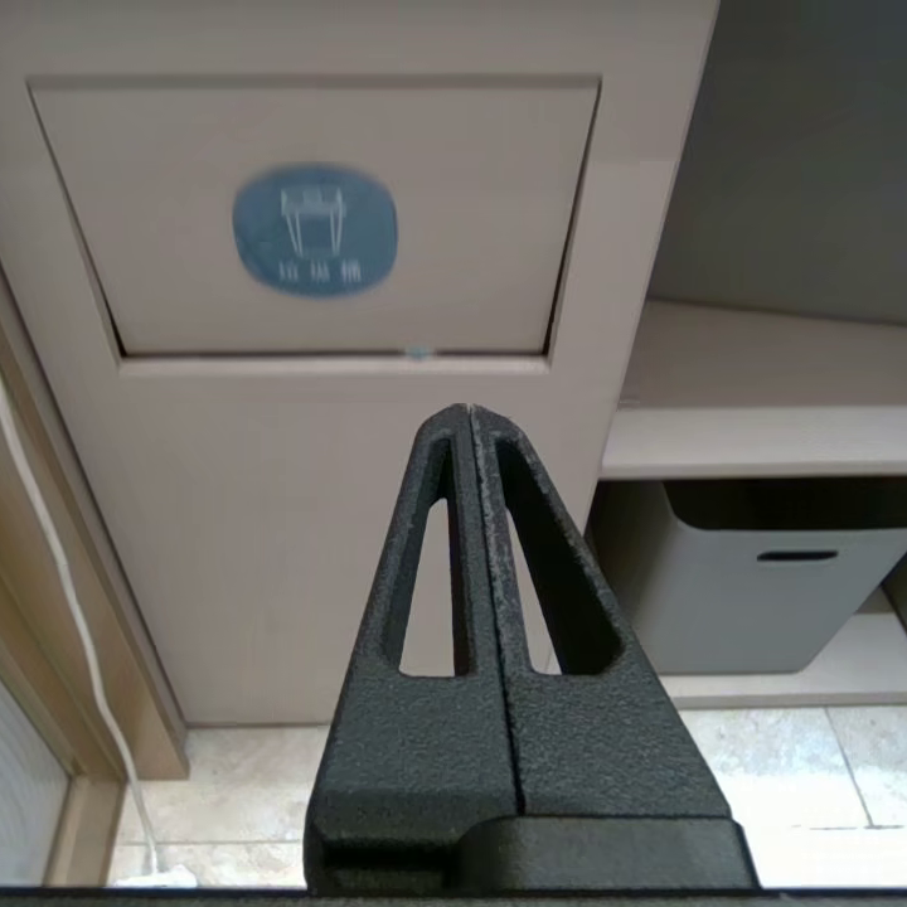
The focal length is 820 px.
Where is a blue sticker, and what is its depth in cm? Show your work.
Pixel: (311, 216)
Edge pixels: (234, 229), (396, 229)
Apparent size = 396 - 234 = 162 px
Actual size ≈ 9.8 cm
Distance from the camera = focal length × actual size / apparent size = 820 × 9.8 / 162 = 49.6 cm
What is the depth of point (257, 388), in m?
0.58
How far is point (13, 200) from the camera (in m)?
0.46
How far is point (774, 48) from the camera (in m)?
0.62
